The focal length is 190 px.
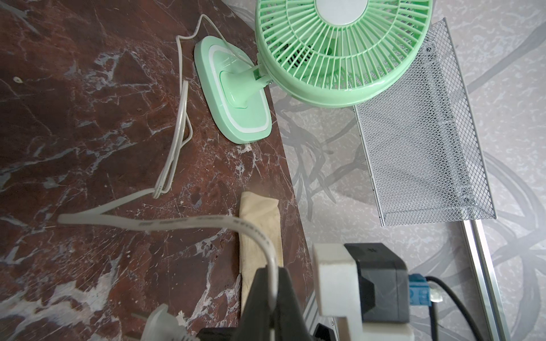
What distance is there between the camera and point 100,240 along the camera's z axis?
175 mm

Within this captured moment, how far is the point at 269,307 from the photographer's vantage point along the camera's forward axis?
7.0cm

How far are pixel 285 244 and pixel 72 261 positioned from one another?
1.200 ft

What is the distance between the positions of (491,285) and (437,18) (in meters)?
0.556

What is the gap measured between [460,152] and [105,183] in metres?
0.610

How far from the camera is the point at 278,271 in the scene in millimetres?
80

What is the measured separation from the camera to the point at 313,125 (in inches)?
23.13

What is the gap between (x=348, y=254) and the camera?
104 mm

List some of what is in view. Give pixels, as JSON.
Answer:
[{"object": "white cord", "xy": [176, 223]}]

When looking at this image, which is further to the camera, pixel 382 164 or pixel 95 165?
pixel 382 164

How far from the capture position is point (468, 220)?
0.419m

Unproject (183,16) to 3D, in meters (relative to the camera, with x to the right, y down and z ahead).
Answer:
(-0.152, -0.247, 0.329)

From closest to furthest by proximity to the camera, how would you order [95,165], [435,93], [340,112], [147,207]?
[95,165] → [147,207] → [435,93] → [340,112]

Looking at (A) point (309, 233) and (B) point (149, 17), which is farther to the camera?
(A) point (309, 233)

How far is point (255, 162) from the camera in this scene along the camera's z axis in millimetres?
419

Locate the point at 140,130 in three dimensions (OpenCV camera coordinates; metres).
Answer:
(-0.155, -0.044, 0.227)

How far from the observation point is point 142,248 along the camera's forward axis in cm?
20.2

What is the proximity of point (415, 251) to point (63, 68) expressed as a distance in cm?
70.6
